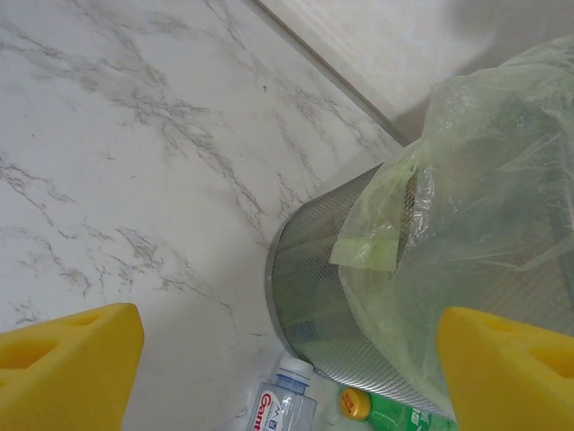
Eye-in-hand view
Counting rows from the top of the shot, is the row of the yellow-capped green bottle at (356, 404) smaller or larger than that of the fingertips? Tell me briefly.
The row number is larger for the yellow-capped green bottle at (356, 404).
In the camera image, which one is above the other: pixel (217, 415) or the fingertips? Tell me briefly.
In the camera image, the fingertips are above pixel (217, 415).
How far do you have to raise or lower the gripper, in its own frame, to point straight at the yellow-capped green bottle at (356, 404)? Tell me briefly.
Move the gripper 26.5 cm down.
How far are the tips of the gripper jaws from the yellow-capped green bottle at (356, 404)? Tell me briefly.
Around 30.8 cm, I'd say.
